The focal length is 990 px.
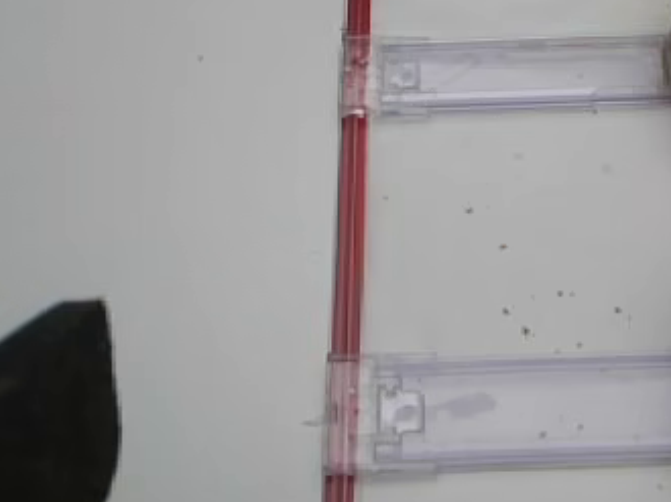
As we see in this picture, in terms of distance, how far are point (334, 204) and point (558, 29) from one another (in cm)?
11.0

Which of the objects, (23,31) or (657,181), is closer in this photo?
(657,181)

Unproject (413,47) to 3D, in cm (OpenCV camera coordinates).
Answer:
(2.9, -7.5, 36.4)

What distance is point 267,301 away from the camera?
0.332 meters

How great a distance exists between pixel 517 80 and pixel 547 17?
32 mm

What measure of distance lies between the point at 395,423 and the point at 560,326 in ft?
0.198

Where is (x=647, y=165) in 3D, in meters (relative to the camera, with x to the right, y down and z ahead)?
(0.108, -0.029, 0.336)

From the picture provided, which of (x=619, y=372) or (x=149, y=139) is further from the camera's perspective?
(x=149, y=139)

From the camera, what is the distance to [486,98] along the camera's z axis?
353 mm

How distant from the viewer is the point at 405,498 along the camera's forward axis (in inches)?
11.99

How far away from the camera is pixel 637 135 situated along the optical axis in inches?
13.41

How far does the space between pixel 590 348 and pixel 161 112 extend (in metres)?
0.172

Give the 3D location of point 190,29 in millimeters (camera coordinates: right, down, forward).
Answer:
(-55, -84, 378)

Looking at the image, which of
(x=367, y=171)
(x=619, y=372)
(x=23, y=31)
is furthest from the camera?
(x=23, y=31)

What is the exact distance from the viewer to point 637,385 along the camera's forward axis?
307mm

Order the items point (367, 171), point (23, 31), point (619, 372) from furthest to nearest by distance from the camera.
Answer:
point (23, 31), point (367, 171), point (619, 372)

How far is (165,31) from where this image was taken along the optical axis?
37.9cm

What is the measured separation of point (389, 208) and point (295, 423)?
0.077 meters

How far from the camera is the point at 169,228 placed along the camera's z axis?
0.346 metres

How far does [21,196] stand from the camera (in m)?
0.357

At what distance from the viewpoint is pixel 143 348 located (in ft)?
1.084

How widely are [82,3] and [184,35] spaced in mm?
44

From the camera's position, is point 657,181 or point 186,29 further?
point 186,29
